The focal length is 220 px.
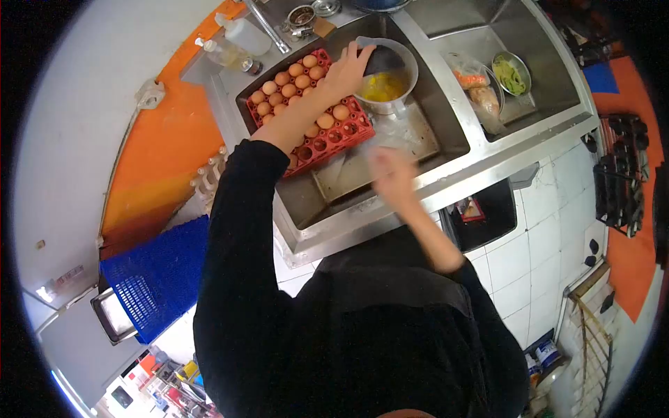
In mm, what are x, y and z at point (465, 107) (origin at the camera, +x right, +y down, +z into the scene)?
(292, -256, 402)

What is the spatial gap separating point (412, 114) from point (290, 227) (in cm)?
58.1

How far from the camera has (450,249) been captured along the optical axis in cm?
35.8

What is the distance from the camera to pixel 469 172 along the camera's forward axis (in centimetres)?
45.3

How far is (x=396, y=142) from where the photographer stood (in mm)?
750

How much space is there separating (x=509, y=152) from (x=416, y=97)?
1.291 feet

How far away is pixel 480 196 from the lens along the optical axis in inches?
37.33

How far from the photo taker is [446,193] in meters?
0.445

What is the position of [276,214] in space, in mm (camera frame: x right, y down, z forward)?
(-180, -1, 569)

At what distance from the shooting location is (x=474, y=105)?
520 mm

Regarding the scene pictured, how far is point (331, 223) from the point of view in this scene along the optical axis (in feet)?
1.820

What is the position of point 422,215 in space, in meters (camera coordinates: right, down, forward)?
(0.155, 0.001, 0.397)

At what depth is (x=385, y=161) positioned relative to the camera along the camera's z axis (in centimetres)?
78.1

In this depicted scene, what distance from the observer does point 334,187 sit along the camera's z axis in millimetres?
815
